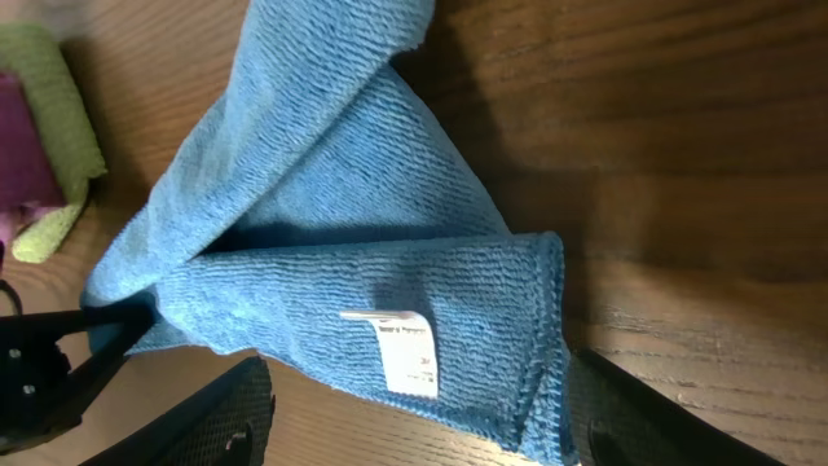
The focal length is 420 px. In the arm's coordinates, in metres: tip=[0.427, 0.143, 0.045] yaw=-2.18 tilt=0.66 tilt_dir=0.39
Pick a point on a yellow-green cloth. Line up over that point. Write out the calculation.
Yellow-green cloth: at (30, 52)
Where the gripper would land: (448, 358)
Offset right in the image ≈ -0.341 m
Offset up in the image ≈ 0.139 m
Image right, in the arm's axes = (cos(yaw), sin(yaw)) = (cos(-2.18), sin(-2.18)) = (-0.572, -0.820)
Image up, in the arm's axes = (-sin(yaw), cos(yaw)) = (0.820, -0.572)
Move = offset right × image right + offset up × image up = -0.341 × (-0.572, -0.820) + 0.139 × (0.820, -0.572) = (0.309, 0.200) m
New position = tip + move = (0.427, 0.143) + (0.309, 0.200) = (0.736, 0.343) m
Distance to move = √(0.309² + 0.200²) = 0.368 m
Already lined up (within 0.02 m)? 0.368 ≥ 0.02, so no
